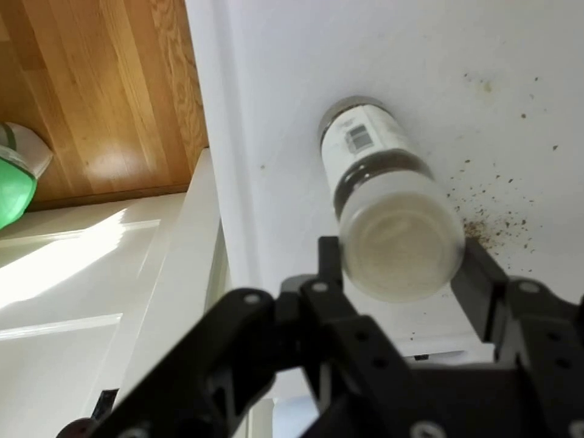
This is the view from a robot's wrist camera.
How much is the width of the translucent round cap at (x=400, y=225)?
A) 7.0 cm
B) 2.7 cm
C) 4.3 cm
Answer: C
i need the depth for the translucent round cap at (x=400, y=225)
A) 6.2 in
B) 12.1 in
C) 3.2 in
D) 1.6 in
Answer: A
